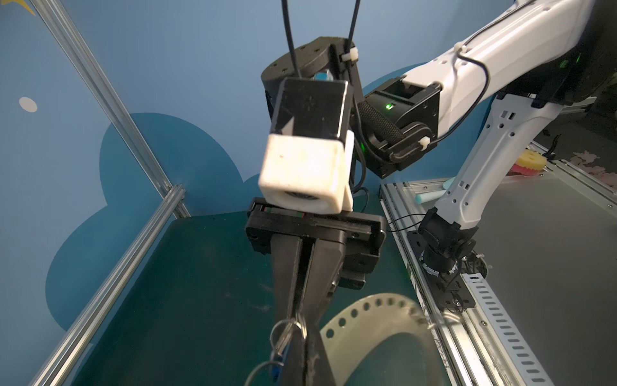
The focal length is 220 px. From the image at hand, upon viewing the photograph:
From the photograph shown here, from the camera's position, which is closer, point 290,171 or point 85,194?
point 290,171

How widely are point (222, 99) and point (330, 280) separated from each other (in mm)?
579

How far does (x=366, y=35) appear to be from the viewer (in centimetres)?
48.6

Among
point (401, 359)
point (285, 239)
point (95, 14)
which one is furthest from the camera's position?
point (95, 14)

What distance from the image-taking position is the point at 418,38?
0.491 meters

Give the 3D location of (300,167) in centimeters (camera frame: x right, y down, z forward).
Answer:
(-0.2, -1.8, 8.8)

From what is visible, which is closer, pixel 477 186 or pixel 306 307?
pixel 306 307

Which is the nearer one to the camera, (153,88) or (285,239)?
(285,239)

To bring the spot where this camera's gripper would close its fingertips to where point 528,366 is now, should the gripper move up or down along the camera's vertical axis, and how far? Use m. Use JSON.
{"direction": "down", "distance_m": 0.187}

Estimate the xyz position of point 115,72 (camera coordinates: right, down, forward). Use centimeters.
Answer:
(-45.1, -31.6, 51.6)

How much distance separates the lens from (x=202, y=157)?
2.159 feet

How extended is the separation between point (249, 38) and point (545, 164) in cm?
91.4

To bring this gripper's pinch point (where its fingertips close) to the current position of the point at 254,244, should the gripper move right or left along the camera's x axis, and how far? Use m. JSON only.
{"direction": "left", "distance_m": 0.038}

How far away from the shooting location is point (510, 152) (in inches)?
12.63

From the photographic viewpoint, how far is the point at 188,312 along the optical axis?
505 millimetres

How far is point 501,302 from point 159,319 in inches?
29.22

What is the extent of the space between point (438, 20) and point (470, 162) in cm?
33.3

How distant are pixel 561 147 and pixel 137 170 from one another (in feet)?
4.401

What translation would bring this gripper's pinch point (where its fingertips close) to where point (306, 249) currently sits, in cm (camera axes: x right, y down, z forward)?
(0.2, -2.8, 5.5)

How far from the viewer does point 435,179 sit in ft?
2.393

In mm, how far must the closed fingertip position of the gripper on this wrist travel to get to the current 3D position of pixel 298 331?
9

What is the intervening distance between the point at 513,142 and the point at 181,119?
0.708 metres

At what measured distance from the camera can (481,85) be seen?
0.220 metres

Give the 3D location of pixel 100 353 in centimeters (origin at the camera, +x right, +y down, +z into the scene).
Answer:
(-44.1, 27.6, 46.3)

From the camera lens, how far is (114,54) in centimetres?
49.4

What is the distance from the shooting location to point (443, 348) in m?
0.402

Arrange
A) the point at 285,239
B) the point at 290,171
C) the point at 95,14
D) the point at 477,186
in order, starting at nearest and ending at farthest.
the point at 290,171, the point at 285,239, the point at 477,186, the point at 95,14
